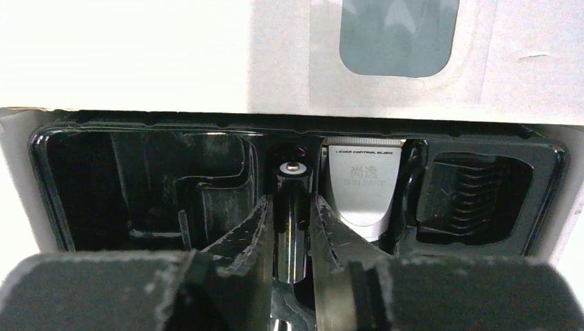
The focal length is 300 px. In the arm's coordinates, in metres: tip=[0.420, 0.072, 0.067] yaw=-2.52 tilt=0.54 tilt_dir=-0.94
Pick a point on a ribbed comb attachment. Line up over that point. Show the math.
Ribbed comb attachment: pixel (475, 190)
Spot straight below the gripper: (293, 200)
Gap right in the image ≈ 0.094 m
Gap up in the image ≈ 0.004 m
Image right, in the arm's axes = (cos(yaw), sin(yaw)) = (cos(-2.52), sin(-2.52)) = (-0.813, -0.582)
Image up, in the arm's axes = (-sin(yaw), cos(yaw)) = (0.582, -0.813)
Move = gap right × image right + gap up × image up = 0.094 × (-0.813, -0.582) + 0.004 × (0.582, -0.813) = (-0.074, -0.058) m
Goal = tip + move = (0.420, 0.072) + (-0.074, -0.058) = (0.346, 0.014) m
Distance to move = √((-0.074)² + (-0.058)²) = 0.094 m
Lined up already (within 0.02 m)? 0.094 ≥ 0.02, so no
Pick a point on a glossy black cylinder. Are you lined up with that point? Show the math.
Glossy black cylinder: pixel (293, 196)
Spot straight below the gripper: (293, 200)
Gap right in the image ≈ 0.000 m
Gap up in the image ≈ 0.009 m
Image right, in the arm's axes = (cos(yaw), sin(yaw)) = (cos(-2.52), sin(-2.52)) = (-0.813, -0.582)
Image up, in the arm's axes = (-sin(yaw), cos(yaw)) = (0.582, -0.813)
Move = gap right × image right + gap up × image up = 0.000 × (-0.813, -0.582) + 0.009 × (0.582, -0.813) = (0.005, -0.007) m
Goal = tip + move = (0.420, 0.072) + (0.005, -0.007) = (0.425, 0.065) m
Distance to move = √(0.005² + (-0.007)²) = 0.009 m
Lined up (within 0.02 m)? 0.009 < 0.02, so yes
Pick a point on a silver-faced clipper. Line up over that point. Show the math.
Silver-faced clipper: pixel (363, 186)
Spot straight below the gripper: (293, 200)
Gap right in the image ≈ 0.037 m
Gap up in the image ≈ 0.004 m
Image right, in the arm's axes = (cos(yaw), sin(yaw)) = (cos(-2.52), sin(-2.52)) = (-0.813, -0.582)
Image up, in the arm's axes = (-sin(yaw), cos(yaw)) = (0.582, -0.813)
Move = gap right × image right + gap up × image up = 0.037 × (-0.813, -0.582) + 0.004 × (0.582, -0.813) = (-0.028, -0.025) m
Goal = tip + move = (0.420, 0.072) + (-0.028, -0.025) = (0.392, 0.047) m
Distance to move = √((-0.028)² + (-0.025)²) = 0.038 m
Lined up already (within 0.02 m)? 0.038 ≥ 0.02, so no
